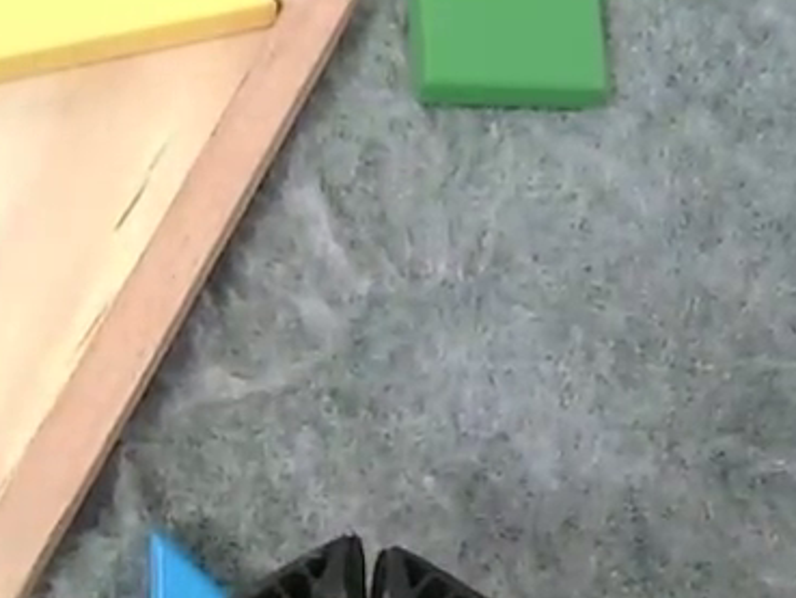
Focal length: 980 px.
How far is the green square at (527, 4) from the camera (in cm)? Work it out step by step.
Physical span ≈ 3.7 cm
Edge pixels: (406, 4), (600, 4)
Span in pixels = 600 - 406 = 194 px
Depth = focal length · physical span / span in pixels = 980 · 3.7 / 194 = 18.7 cm
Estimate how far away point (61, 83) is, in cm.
16.9
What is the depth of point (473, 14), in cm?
17.8
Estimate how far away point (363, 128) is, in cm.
18.0
